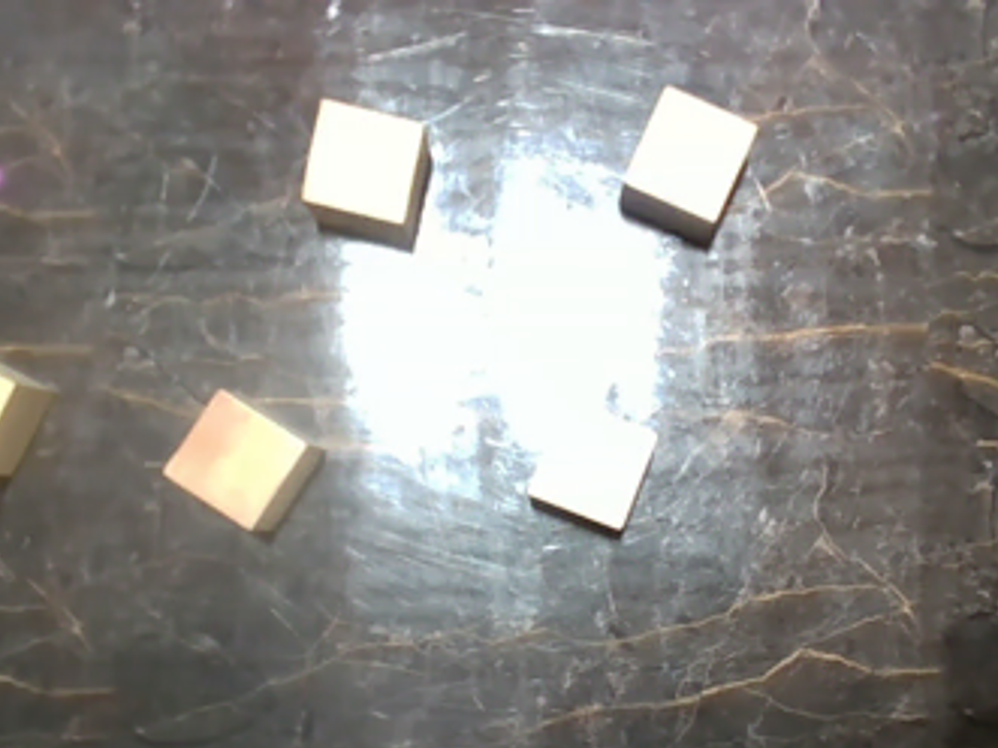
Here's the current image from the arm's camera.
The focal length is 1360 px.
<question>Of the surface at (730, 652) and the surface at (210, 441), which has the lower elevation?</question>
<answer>the surface at (730, 652)</answer>
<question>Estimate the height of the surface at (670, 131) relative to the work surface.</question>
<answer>0.029 m</answer>
